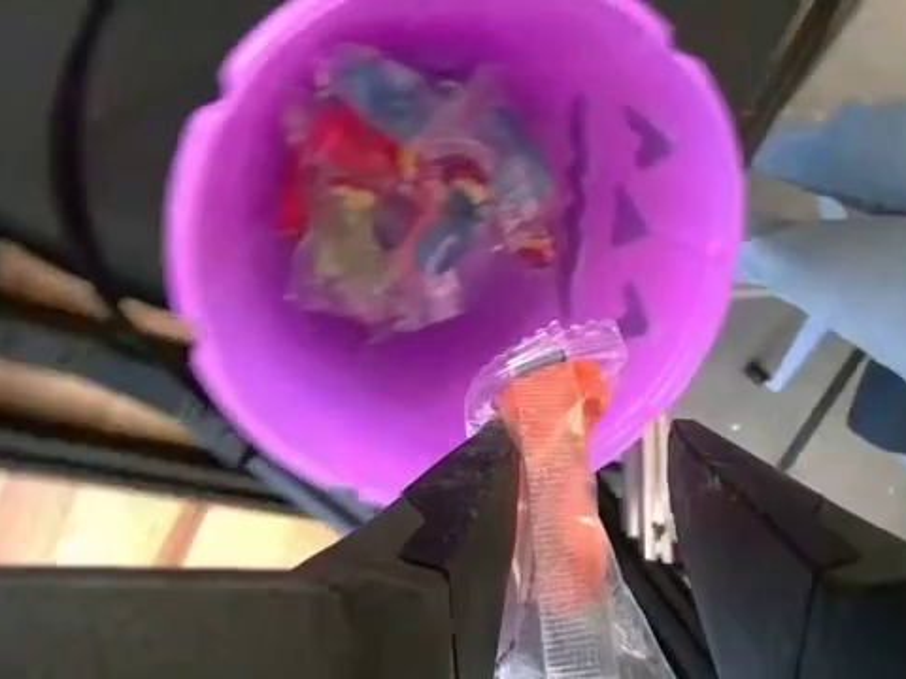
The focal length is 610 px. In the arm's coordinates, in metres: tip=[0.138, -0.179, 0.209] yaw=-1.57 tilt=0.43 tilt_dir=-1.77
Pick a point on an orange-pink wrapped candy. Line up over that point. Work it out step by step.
Orange-pink wrapped candy: pixel (559, 453)
Spot straight below the gripper: (389, 225)
Error right in the picture: about -0.007 m (as if seen from straight overhead; perspective puts the point's pixel right of the landing spot)
Error up in the picture: about 0.001 m
Picture right, in the arm's axes = (cos(yaw), sin(yaw)) = (cos(-1.57), sin(-1.57)) = (0.001, -1.000)
Picture up, in the arm's axes = (-sin(yaw), cos(yaw)) = (1.000, 0.001)
Move = error right * picture right + error up * picture up = -0.007 * (0.001, -1.000) + 0.001 * (1.000, 0.001) = (0.001, 0.007) m
Target = tip + move = (0.138, -0.179) + (0.001, 0.007) = (0.139, -0.172) m
Length of the move = sqrt(0.001^2 + 0.007^2) = 0.007 m
Lined up before moving (within 0.02 m)? 0.007 < 0.02, so yes
